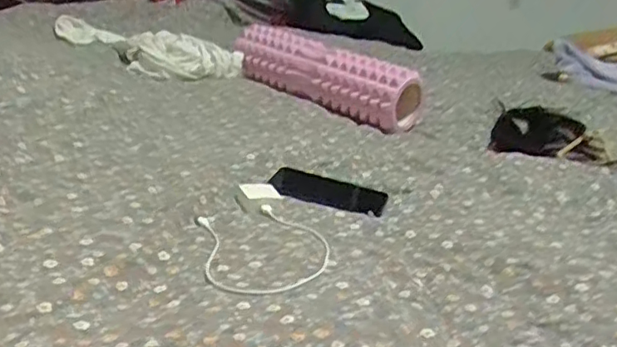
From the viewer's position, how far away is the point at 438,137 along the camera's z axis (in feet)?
3.846

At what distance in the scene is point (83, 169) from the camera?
2.799 ft

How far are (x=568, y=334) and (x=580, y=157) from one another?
22.23 inches

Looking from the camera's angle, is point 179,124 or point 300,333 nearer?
point 300,333

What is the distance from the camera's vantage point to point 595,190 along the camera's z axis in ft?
3.006

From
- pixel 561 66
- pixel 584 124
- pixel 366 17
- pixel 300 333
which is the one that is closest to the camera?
pixel 300 333

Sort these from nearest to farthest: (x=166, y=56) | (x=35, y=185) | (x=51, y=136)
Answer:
(x=35, y=185), (x=51, y=136), (x=166, y=56)

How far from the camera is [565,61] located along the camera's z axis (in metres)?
1.600

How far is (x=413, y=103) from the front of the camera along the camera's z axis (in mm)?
1209

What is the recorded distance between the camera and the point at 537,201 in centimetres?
88.6

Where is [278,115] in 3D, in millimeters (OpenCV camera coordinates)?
(-57, -108, 1158)

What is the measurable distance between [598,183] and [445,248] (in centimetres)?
34.5

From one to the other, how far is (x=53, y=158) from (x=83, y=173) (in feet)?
0.164

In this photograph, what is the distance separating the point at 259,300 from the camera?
0.587 m

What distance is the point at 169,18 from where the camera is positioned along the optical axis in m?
1.863

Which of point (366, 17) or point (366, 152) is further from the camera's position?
point (366, 17)

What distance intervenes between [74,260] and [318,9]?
1.962m

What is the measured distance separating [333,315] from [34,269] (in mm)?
305

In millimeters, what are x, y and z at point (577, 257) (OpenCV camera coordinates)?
(317, 100, 732)

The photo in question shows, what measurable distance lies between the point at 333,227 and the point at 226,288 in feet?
0.699

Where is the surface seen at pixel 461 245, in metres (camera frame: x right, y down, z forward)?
(0.187, 0.088, 0.757)

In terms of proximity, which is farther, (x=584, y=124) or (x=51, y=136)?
(x=584, y=124)

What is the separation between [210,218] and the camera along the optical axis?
30.45 inches
